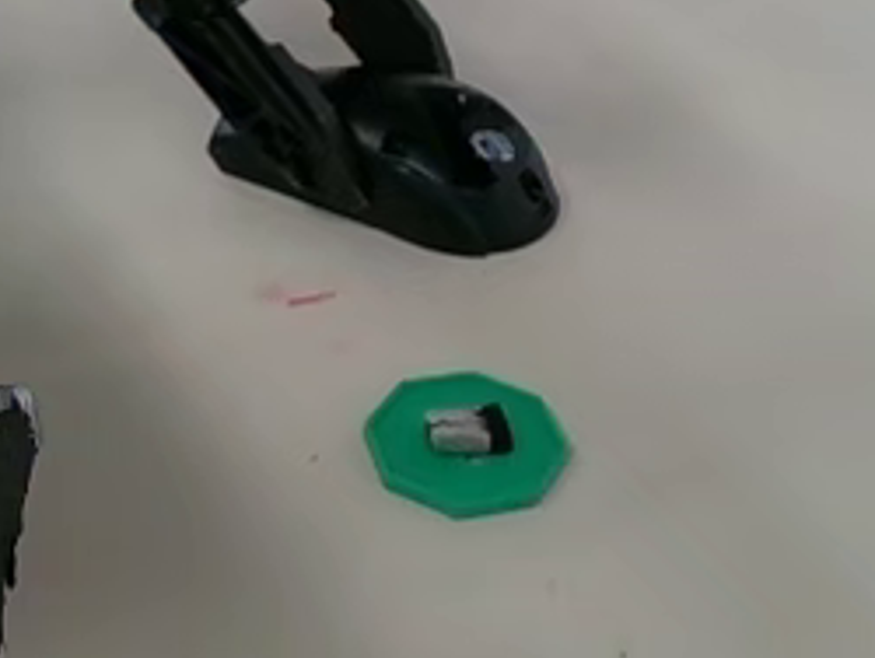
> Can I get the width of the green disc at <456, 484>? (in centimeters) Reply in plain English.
The estimated width of the green disc at <456, 484> is 5 cm.
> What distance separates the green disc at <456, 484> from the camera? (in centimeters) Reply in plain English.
Along the camera's viewing axis, the green disc at <456, 484> is 31 cm out.
